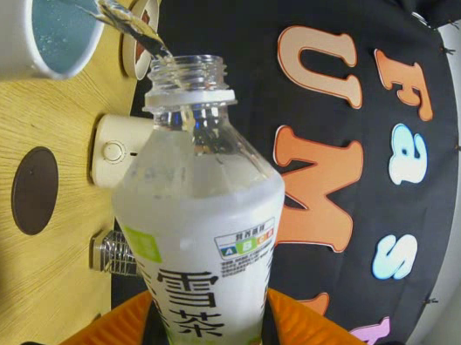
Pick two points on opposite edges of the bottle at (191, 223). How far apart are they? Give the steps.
True size ≈ 5.1 cm
Edge pixels: (115, 215), (276, 233)
Apparent size = √((276 − 115)² + (233 − 215)²) = 162 px
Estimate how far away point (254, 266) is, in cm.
9.1
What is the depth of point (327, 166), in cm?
74.3
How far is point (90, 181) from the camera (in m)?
0.429
